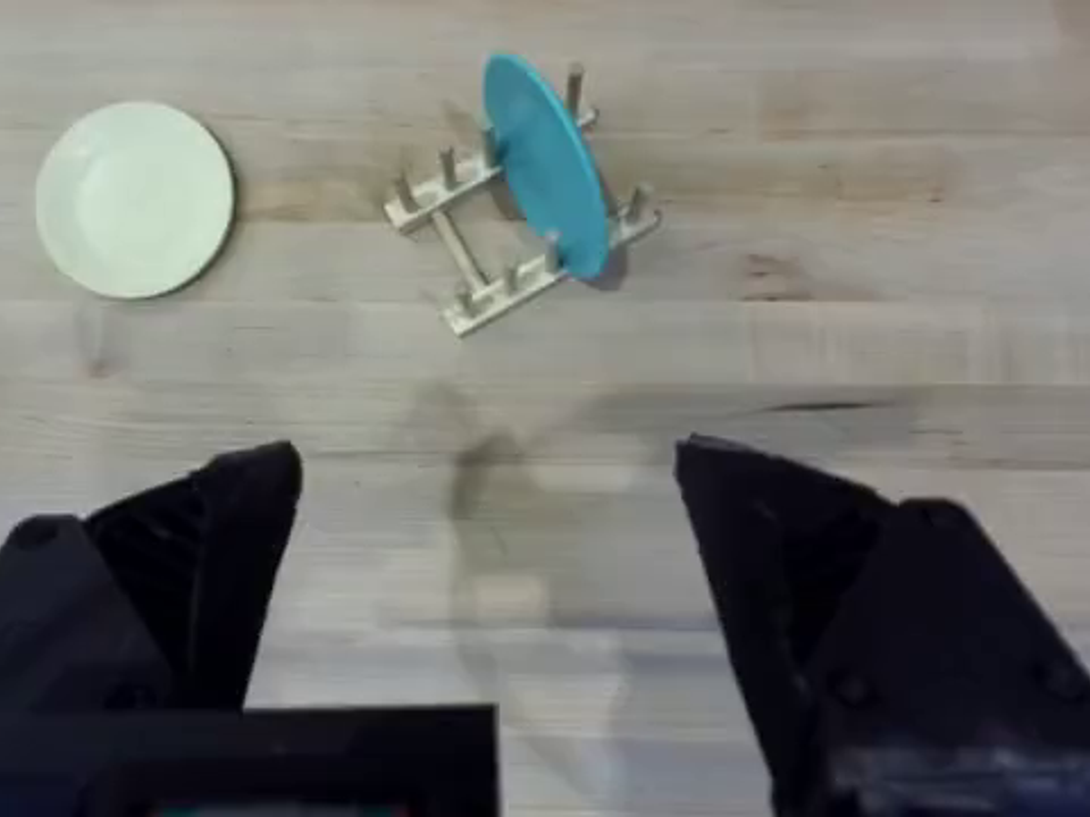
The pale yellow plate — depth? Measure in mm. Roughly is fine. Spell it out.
four hundred seventy-seven millimetres
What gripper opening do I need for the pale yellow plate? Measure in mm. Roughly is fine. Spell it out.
one hundred fourteen millimetres
